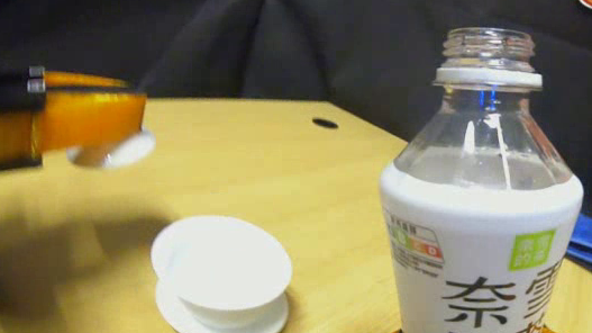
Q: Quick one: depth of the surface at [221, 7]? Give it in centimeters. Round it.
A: about 74 cm
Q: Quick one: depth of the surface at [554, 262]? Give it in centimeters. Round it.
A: about 7 cm
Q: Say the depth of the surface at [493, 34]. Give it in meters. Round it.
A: about 0.08 m
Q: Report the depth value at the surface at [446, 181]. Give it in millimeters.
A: about 75 mm
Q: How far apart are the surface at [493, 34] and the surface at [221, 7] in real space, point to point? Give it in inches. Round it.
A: about 31 in
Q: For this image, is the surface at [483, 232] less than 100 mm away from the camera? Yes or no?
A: yes
